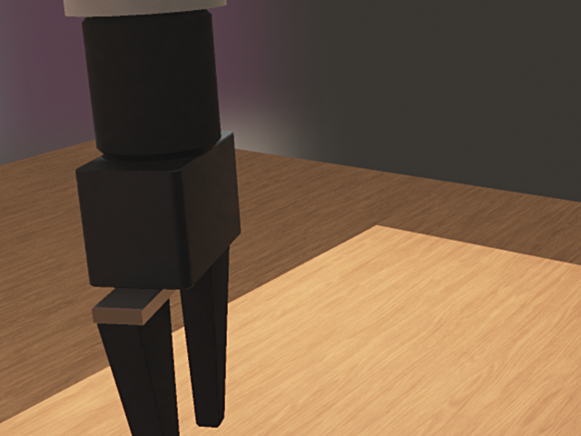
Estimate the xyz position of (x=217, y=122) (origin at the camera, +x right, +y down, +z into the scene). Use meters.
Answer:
(-0.026, -0.034, 0.321)

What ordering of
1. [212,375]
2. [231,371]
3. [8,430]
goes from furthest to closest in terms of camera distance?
[231,371] → [8,430] → [212,375]

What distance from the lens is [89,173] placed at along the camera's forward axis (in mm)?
301

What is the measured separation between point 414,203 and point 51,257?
1839mm

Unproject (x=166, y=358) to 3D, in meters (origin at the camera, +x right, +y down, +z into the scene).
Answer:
(-0.044, 0.050, 0.318)

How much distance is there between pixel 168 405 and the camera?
322 mm

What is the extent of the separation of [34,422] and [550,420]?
59.8cm

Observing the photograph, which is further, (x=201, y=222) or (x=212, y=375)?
(x=212, y=375)

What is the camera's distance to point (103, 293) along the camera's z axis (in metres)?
3.657

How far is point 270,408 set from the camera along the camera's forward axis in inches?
41.88

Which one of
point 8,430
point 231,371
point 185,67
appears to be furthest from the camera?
point 231,371

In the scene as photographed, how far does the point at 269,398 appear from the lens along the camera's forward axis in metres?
1.086

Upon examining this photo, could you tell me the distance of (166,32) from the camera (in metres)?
0.296

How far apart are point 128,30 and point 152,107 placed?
26 millimetres

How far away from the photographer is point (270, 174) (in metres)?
5.255

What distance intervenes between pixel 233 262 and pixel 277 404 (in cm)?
287.7

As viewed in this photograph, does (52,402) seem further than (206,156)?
Yes

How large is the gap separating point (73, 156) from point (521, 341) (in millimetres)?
4997

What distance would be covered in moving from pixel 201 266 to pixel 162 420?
5.6 cm

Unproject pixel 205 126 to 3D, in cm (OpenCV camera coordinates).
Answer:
(-3.0, -3.2, 31.3)

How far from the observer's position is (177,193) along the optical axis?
0.297 metres

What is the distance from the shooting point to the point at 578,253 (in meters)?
3.868

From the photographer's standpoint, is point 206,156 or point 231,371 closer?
point 206,156
